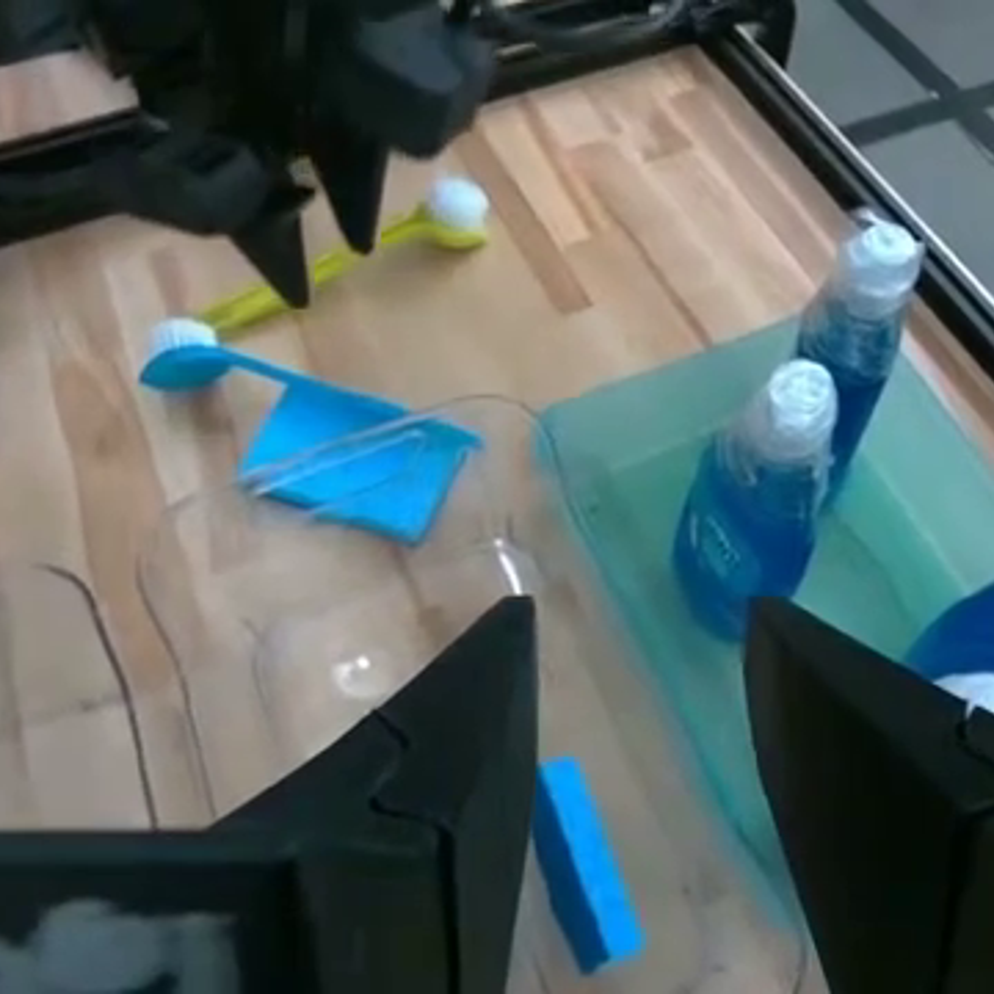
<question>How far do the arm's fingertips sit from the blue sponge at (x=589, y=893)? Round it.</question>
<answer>20 cm</answer>
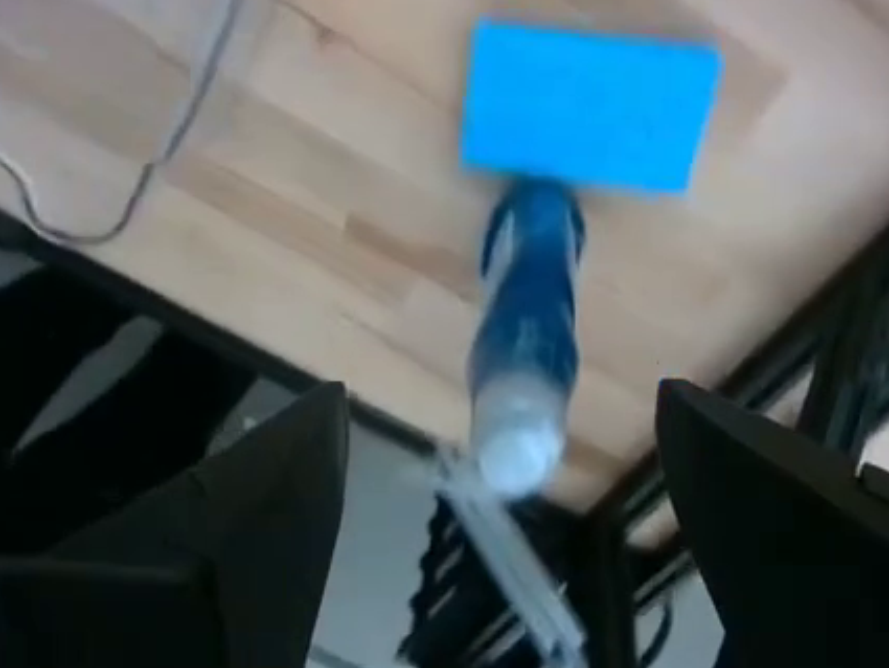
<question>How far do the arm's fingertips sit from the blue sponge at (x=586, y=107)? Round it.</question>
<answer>22 cm</answer>
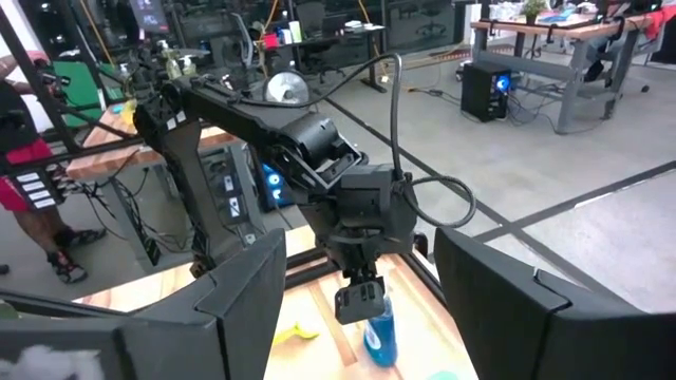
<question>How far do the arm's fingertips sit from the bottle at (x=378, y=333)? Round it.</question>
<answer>45 cm</answer>
